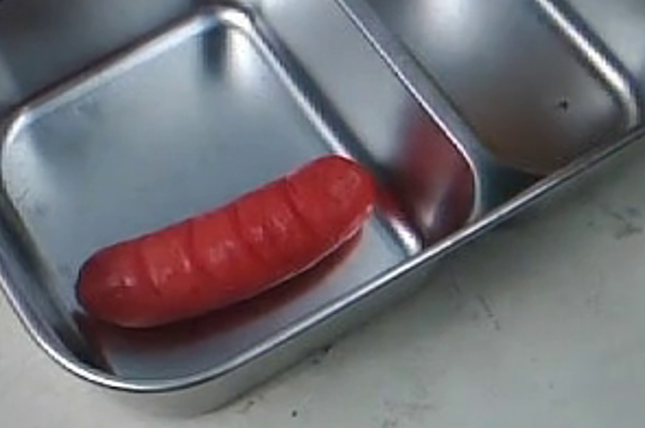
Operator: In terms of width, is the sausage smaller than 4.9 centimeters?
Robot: yes
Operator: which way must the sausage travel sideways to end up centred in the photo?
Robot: right
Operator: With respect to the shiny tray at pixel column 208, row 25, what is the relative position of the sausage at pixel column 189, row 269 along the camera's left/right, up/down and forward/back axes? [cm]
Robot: left 0.7 centimeters, down 8.7 centimeters, back 5.8 centimeters
